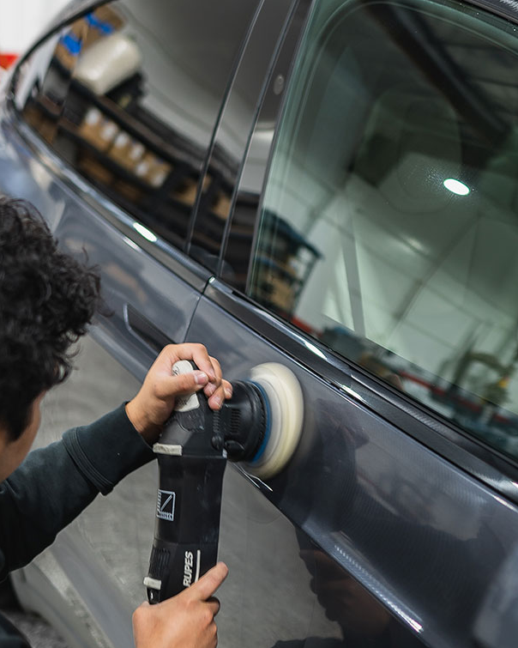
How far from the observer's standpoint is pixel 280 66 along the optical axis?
4.65ft

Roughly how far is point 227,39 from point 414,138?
48 cm

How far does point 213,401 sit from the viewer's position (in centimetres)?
114

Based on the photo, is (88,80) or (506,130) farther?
(88,80)

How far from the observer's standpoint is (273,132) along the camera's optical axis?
4.58 feet

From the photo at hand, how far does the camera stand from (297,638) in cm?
112

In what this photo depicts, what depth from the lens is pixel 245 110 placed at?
4.79 ft

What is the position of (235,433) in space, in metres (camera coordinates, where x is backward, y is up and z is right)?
(-1.15, -0.13, -0.03)

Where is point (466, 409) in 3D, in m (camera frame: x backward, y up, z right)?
(-1.04, -0.09, 0.22)

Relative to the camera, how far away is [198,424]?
44.6 inches

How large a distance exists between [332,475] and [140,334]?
0.50 meters

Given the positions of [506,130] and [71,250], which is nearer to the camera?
[506,130]

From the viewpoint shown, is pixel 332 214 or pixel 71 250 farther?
pixel 71 250

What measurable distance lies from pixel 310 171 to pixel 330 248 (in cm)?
12

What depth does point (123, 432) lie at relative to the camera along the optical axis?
1.29m

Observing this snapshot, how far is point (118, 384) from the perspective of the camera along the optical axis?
1526 mm

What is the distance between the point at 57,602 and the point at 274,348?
926 millimetres

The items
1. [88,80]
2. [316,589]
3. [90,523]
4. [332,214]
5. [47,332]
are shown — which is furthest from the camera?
[88,80]

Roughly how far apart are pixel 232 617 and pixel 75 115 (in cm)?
117

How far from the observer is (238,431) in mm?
1149

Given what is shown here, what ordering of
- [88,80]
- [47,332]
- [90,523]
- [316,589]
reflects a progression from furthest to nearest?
[88,80], [90,523], [316,589], [47,332]

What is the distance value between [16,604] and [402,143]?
1569 mm

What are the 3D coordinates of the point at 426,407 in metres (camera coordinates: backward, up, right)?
(-1.07, -0.09, 0.18)
